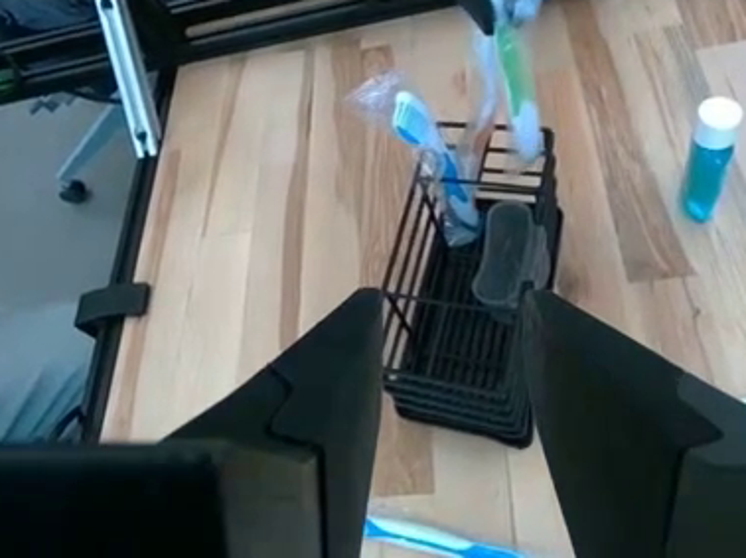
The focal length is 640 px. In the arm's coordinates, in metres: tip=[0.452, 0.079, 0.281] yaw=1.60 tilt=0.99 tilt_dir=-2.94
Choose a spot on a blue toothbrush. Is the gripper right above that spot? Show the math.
Blue toothbrush: at (403, 529)
Where the gripper would land: (547, 541)
Error right in the image ≈ -0.078 m
Error up in the image ≈ 0.008 m
Image right, in the arm's axes = (cos(yaw), sin(yaw)) = (cos(1.60), sin(1.60)) = (-0.029, 1.000)
Image up, in the arm's axes = (-sin(yaw), cos(yaw)) = (-1.000, -0.029)
Move = error right × image right + error up × image up = -0.078 × (-0.029, 1.000) + 0.008 × (-1.000, -0.029) = (-0.006, -0.078) m
New position = tip + move = (0.452, 0.079) + (-0.006, -0.078) = (0.446, 0.001) m
Length of the move = √((-0.006)² + (-0.078)²) = 0.078 m
Lined up (within 0.02 m)? 0.078 ≥ 0.02, so no
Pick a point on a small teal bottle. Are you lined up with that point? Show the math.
Small teal bottle: at (719, 115)
Where the gripper would land: (547, 541)
Error right in the image ≈ 0.123 m
Error up in the image ≈ 0.192 m
Image right, in the arm's axes = (cos(yaw), sin(yaw)) = (cos(1.60), sin(1.60)) = (-0.029, 1.000)
Image up, in the arm's axes = (-sin(yaw), cos(yaw)) = (-1.000, -0.029)
Move = error right × image right + error up × image up = 0.123 × (-0.029, 1.000) + 0.192 × (-1.000, -0.029) = (-0.196, 0.117) m
New position = tip + move = (0.452, 0.079) + (-0.196, 0.117) = (0.256, 0.196) m
Length of the move = √((-0.196)² + 0.117²) = 0.228 m
Lined up (within 0.02 m)? 0.228 ≥ 0.02, so no
